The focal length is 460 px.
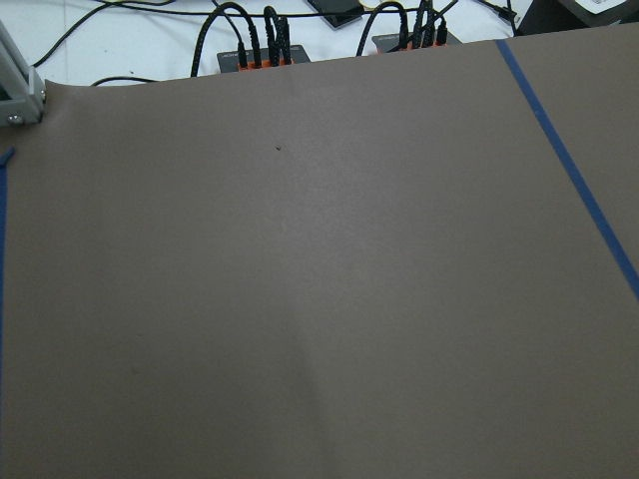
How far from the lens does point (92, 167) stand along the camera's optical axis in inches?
12.36

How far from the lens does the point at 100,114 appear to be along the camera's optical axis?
33.4 centimetres

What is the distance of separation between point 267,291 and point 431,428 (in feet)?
0.406

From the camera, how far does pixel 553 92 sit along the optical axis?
15.22 inches

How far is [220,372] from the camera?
262 mm

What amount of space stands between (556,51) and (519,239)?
7.99 inches

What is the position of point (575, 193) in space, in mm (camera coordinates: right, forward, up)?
(189, 342, 33)

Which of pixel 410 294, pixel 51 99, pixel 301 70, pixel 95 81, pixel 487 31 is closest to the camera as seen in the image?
pixel 410 294

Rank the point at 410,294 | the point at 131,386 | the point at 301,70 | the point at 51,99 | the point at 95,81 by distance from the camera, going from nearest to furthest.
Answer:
the point at 131,386
the point at 410,294
the point at 51,99
the point at 301,70
the point at 95,81

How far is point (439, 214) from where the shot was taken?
1.059ft

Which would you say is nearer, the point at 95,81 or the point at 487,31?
the point at 95,81

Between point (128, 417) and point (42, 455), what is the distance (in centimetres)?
4.4

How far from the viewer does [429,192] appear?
1.085 feet

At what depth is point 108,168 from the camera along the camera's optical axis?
31.5 cm

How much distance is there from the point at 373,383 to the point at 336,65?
25.2 cm

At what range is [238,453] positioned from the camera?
0.803 feet

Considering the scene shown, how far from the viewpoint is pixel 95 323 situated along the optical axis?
268 mm

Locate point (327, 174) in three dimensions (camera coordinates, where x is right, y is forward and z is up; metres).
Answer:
(0.005, 0.329, 0.046)

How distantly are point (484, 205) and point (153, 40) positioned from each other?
1.336 feet

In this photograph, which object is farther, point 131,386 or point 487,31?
point 487,31

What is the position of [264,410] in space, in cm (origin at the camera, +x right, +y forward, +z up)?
(-3.1, 25.5, -9.6)

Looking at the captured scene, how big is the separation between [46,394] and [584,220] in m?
0.361

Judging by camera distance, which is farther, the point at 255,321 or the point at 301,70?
the point at 301,70
